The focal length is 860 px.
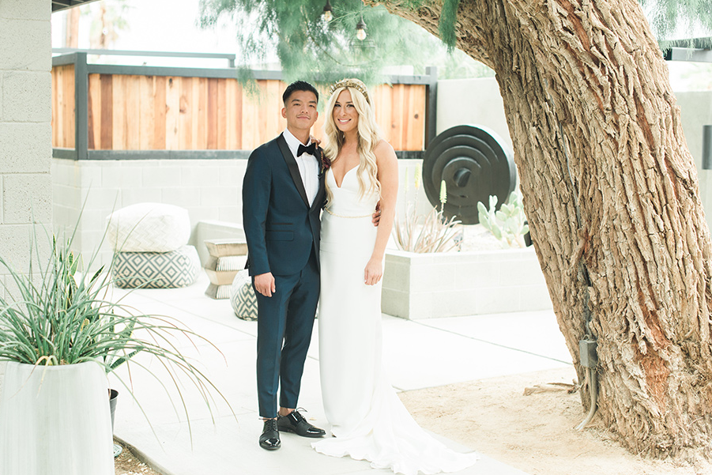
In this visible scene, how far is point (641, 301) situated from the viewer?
13.0 feet

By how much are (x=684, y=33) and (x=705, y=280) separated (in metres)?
1.65

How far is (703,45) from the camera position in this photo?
5926 mm

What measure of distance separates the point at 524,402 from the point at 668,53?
2.95 metres

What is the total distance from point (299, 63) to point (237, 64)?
60cm

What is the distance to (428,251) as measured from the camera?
308 inches

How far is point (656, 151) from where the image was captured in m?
3.92

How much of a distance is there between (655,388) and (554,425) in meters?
0.61

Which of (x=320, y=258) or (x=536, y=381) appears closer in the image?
(x=320, y=258)

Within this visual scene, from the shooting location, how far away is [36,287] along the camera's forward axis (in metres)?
3.62

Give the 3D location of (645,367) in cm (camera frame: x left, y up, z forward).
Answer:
(-134, -60, 398)

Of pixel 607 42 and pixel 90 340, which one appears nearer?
pixel 90 340

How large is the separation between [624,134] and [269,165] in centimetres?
161

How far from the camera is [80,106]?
9.41 meters

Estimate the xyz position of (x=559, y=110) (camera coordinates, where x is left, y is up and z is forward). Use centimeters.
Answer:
(-97, 60, 410)

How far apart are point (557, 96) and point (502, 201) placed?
5579 millimetres

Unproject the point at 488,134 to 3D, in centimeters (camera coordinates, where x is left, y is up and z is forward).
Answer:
(-147, 114, 955)

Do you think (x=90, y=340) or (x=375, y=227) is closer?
(x=90, y=340)

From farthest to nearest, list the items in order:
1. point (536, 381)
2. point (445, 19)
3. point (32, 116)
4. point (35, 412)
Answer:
point (536, 381) > point (445, 19) > point (32, 116) > point (35, 412)

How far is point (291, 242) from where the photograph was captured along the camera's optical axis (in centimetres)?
393

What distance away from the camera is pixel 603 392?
4.18m

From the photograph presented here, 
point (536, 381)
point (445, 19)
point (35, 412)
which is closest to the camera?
point (35, 412)

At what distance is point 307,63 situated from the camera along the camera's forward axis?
22.5 feet
